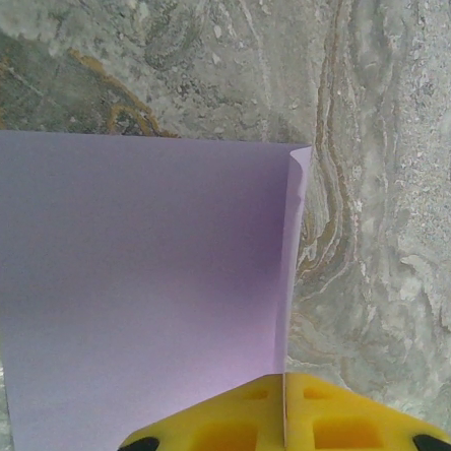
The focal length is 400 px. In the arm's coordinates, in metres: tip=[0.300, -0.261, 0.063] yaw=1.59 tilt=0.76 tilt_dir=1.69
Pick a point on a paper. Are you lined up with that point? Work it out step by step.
Paper: at (143, 251)
Where the gripper would land if lowered straight down: (180, 317)
Gap right in the picture ≈ -0.009 m
Gap up in the picture ≈ 0.025 m
Picture right, in the arm's axes = (cos(yaw), sin(yaw)) = (cos(1.59), sin(1.59)) = (-0.019, 1.000)
Picture up, in the arm's axes = (-sin(yaw), cos(yaw)) = (-1.000, -0.019)
Move = gap right * picture right + gap up * picture up = -0.009 * (-0.019, 1.000) + 0.025 * (-1.000, -0.019) = (-0.025, -0.009) m
New position = tip + move = (0.300, -0.261) + (-0.025, -0.009) = (0.275, -0.270) m
Distance to move = sqrt((-0.025)^2 + (-0.009)^2) = 0.027 m
Lined up (within 0.02 m)? 0.027 >= 0.02, so no
